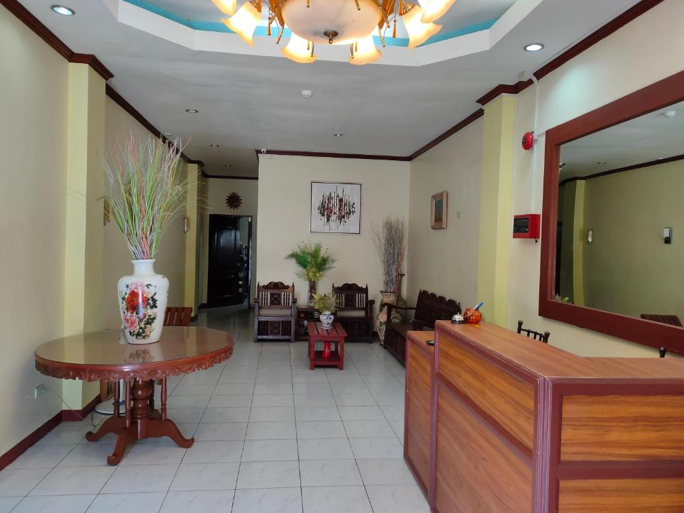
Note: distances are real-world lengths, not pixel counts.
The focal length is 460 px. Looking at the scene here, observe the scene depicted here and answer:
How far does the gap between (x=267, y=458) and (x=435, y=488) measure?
120 cm

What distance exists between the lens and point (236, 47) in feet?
11.4

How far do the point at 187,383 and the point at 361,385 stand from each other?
1787 mm

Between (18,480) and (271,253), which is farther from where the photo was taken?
(271,253)

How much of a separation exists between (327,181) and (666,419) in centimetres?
616

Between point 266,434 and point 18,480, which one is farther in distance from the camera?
point 266,434

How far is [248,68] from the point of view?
3769 mm

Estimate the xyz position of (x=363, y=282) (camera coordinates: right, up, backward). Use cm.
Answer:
(35, -41, -734)

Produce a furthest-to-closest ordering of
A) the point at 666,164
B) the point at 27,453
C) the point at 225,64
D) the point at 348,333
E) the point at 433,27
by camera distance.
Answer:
the point at 348,333
the point at 225,64
the point at 27,453
the point at 666,164
the point at 433,27

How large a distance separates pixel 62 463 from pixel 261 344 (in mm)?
3759

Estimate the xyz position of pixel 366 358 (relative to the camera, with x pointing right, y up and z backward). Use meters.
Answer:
(0.32, -1.33, -6.00)

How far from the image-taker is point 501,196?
13.1 feet

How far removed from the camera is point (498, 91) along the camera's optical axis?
13.1ft

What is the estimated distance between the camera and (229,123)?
552 centimetres

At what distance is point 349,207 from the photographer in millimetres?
7261

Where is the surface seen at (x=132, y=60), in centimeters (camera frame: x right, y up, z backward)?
(-165, 155, -365)

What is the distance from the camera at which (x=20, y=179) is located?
9.89 feet

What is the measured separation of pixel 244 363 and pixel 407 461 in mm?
3014

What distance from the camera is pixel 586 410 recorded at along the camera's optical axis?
1413 mm

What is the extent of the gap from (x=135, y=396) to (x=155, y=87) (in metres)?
2.78

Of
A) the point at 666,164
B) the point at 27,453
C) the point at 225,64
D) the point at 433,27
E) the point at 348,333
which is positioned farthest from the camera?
the point at 348,333

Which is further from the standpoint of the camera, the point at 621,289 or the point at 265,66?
the point at 265,66

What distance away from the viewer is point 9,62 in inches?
112
